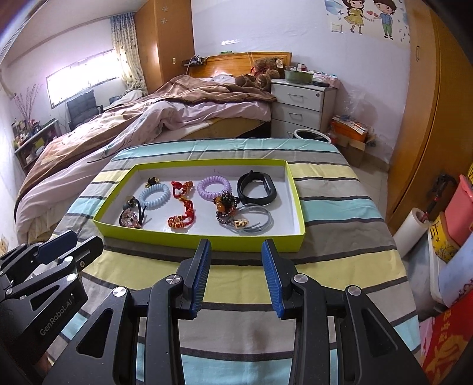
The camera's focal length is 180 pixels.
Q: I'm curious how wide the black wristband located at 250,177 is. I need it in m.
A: 0.057 m
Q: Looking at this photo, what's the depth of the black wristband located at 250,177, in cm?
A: 28.8 cm
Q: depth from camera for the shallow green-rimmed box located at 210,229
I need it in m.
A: 0.228 m
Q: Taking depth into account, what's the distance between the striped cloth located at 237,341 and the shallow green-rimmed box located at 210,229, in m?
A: 0.139 m
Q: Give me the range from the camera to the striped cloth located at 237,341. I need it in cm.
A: 12.8 cm
